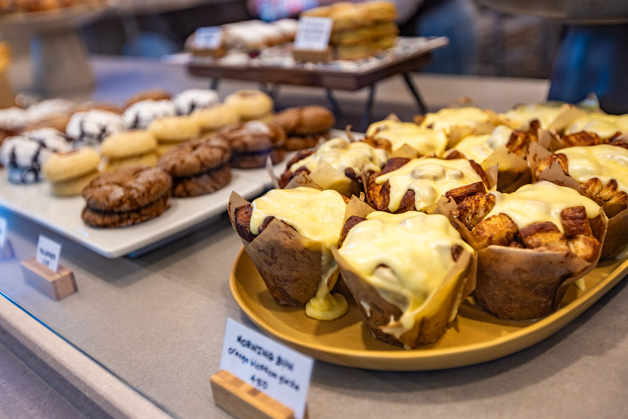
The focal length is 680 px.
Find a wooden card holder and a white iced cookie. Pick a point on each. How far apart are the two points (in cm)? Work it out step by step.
Wooden card holder: pixel (49, 279), depth ≈ 51.0 cm
White iced cookie: pixel (93, 127), depth ≈ 72.3 cm
Gap across the image ≈ 14.4 cm
Depth gap = 72.3 − 51.0 = 21.3 cm
Straight-line distance = √(gap across the image² + depth gap²) = √(14.4² + 21.3²) = 25.7 cm
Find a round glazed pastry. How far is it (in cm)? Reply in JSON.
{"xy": [126, 196], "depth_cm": 56.3}
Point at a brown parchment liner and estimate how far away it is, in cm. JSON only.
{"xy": [522, 272], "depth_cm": 40.2}
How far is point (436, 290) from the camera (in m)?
0.38
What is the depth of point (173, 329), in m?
0.47
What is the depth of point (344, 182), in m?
0.50
